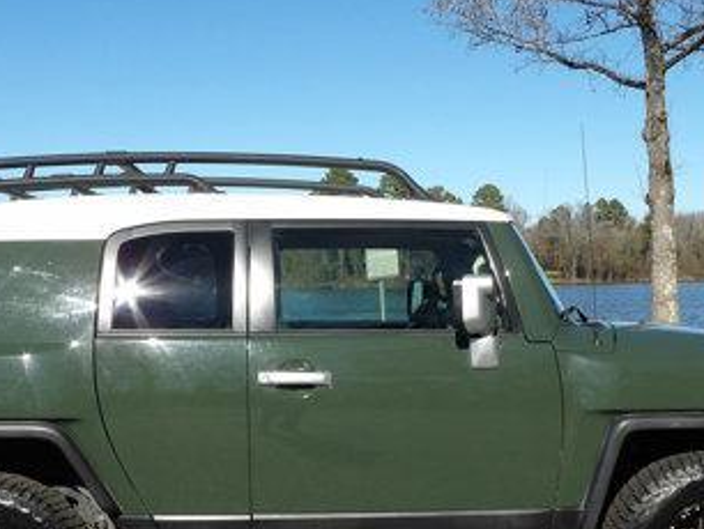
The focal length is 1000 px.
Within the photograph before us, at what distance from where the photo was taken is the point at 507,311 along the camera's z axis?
409 cm

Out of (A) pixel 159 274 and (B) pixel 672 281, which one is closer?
(A) pixel 159 274

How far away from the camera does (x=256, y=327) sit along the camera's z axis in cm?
396

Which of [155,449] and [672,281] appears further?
[672,281]

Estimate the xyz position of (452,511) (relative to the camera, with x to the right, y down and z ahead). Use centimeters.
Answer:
(40, 99, 395)

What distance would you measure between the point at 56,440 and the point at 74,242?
80 centimetres

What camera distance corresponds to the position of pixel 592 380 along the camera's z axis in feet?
13.1

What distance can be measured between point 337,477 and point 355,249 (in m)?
0.94

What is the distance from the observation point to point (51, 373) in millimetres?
3862

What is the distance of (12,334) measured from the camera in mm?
3925

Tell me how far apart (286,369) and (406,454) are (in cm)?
58

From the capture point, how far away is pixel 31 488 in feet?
12.7

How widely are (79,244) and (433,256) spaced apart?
146cm

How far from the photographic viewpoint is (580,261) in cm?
853

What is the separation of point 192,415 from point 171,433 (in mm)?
110

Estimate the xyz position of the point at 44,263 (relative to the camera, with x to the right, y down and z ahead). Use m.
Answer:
(-1.24, 0.00, 4.02)

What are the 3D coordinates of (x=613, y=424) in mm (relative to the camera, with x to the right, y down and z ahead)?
(1047, 644, 3995)

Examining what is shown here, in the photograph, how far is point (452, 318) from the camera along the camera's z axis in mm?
4086

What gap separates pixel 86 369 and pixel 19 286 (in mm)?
447

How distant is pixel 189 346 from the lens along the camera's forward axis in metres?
3.91
